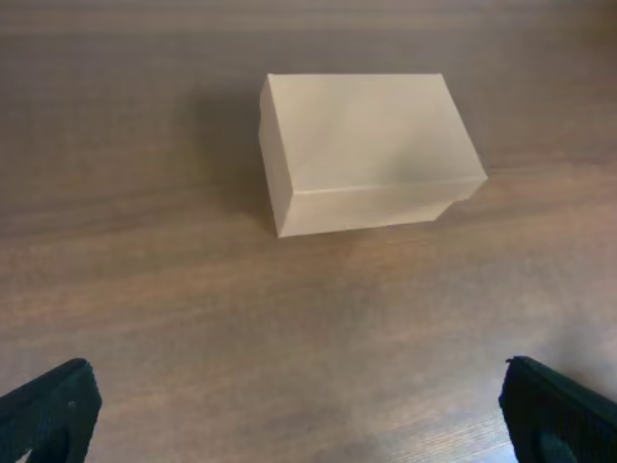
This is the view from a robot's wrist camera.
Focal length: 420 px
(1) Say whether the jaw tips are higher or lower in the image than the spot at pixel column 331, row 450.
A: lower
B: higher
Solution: B
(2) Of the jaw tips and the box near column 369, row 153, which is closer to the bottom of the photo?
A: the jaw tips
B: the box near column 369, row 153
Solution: A
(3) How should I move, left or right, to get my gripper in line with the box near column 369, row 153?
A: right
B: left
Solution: A
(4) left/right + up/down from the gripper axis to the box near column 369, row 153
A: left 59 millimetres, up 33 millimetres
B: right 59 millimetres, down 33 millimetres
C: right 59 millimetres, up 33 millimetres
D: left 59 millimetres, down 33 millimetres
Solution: B
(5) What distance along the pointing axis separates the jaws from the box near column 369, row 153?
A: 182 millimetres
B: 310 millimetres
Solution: B
